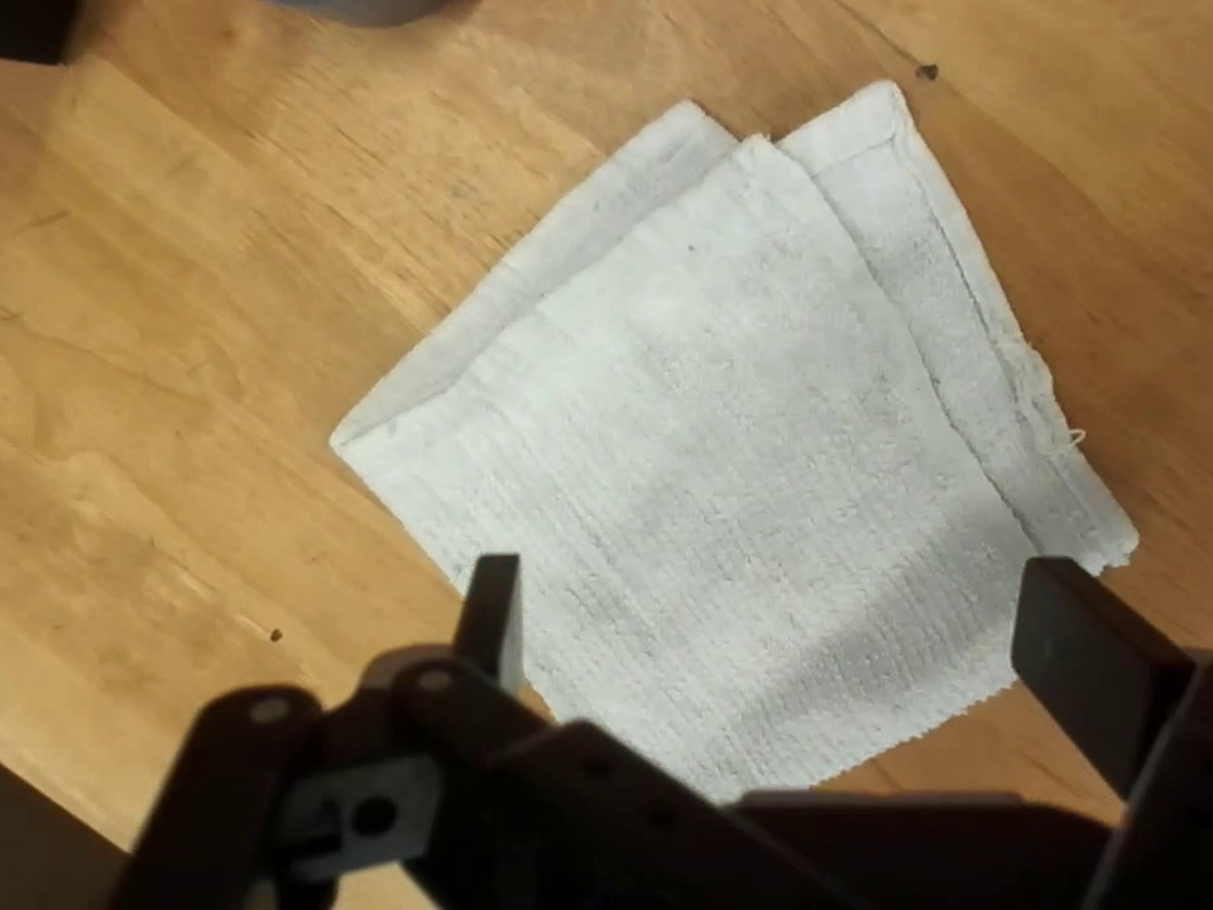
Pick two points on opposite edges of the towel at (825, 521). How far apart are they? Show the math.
Physical span ≈ 21.3 cm
Endpoints: (561, 203), (974, 700)
Apparent span = √((974 - 561)² + (700 - 203)²) = 646 px
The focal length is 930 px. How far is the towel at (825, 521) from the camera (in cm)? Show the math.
Depth = focal length × physical span / apparent span = 930 × 21.3 / 646 = 30.7 cm
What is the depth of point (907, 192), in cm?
27.2
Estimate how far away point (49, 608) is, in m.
0.398
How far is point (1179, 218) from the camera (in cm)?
26.6
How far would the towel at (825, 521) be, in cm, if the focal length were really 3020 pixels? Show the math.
Depth = focal length × physical span / apparent span = 3020 × 21.3 / 646 = 99.6 cm
